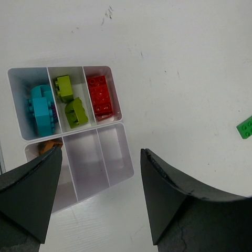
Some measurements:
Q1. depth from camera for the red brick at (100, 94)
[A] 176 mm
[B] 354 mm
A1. B

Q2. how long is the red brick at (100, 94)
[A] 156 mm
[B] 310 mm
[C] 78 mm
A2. C

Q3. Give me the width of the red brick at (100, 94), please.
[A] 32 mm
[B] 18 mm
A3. A

